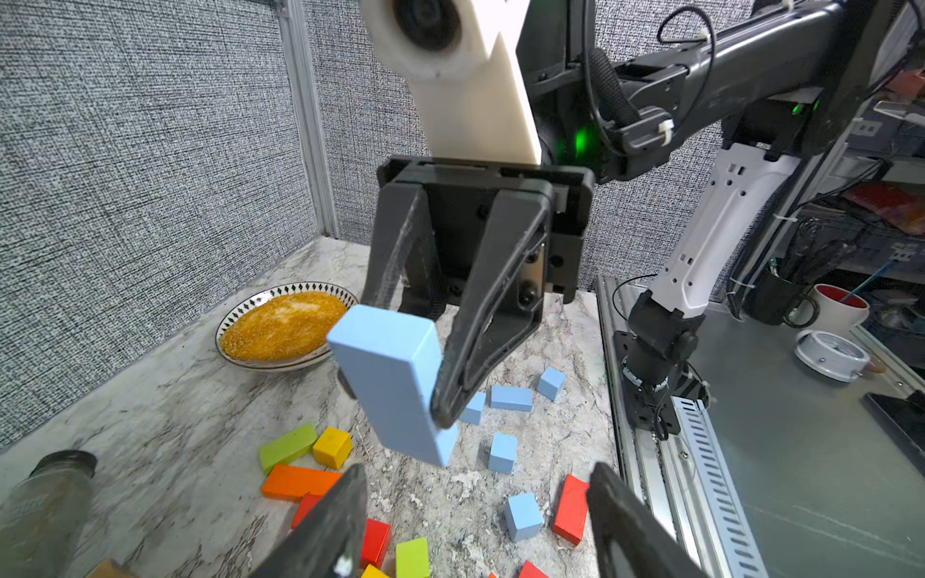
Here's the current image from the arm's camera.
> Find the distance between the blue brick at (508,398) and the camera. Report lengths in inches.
Around 18.1 inches.
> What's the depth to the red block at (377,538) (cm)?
It's 30.1 centimetres away.
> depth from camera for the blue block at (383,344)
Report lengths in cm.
10.0 centimetres from the camera.
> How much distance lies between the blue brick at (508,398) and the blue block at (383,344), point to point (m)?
approx 0.389 metres
